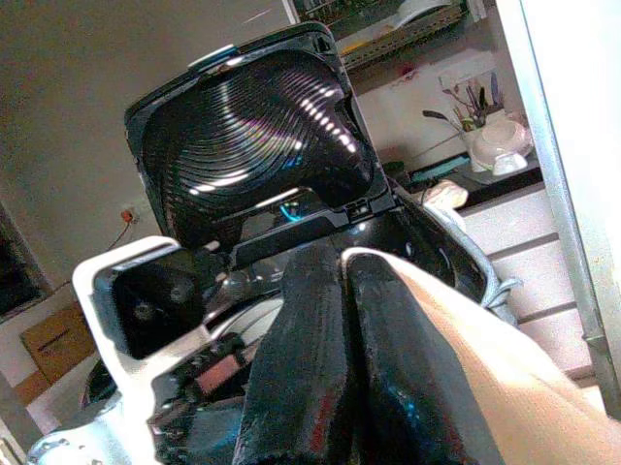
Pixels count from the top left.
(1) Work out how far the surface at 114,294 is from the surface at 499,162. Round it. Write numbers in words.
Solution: Sixty-seven centimetres
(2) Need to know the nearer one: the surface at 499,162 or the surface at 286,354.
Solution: The surface at 286,354
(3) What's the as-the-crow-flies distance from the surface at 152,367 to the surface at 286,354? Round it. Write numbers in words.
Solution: Thirteen centimetres
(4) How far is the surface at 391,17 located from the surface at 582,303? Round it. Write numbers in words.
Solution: One hundred fourteen centimetres
